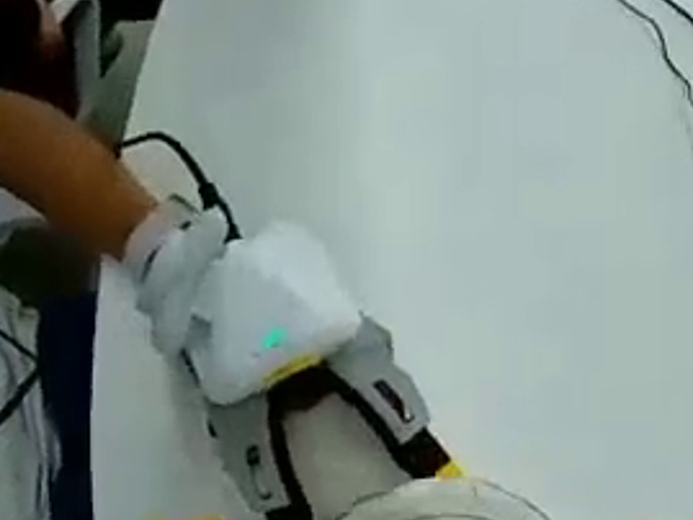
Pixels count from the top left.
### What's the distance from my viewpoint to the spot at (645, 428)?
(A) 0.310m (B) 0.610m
A

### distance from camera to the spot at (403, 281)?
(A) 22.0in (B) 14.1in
B

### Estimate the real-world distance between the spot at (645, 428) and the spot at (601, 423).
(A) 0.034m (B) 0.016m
A

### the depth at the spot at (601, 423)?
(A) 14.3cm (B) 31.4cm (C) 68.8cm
B

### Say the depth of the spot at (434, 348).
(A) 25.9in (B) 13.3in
B

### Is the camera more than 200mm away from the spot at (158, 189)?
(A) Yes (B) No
A

